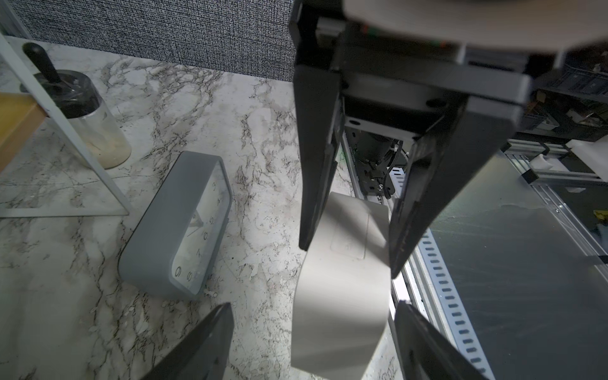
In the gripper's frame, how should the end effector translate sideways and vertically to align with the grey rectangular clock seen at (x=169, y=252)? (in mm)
left: 122 millimeters; down: 38 millimeters

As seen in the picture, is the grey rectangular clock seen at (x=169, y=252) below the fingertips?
no

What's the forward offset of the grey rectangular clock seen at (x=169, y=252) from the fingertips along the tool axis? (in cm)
8.0 centimeters

